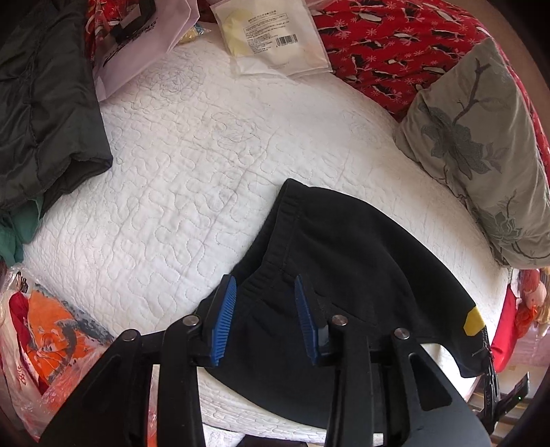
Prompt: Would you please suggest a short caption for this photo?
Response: Robot gripper above black clothing on a white quilted bedspread

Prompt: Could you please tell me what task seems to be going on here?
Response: Handling or folding a garment

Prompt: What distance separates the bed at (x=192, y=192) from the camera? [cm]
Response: Estimated at 22.2 cm.

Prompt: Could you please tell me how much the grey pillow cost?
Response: I'm afraid I can't tell the pillow's price from the photo.

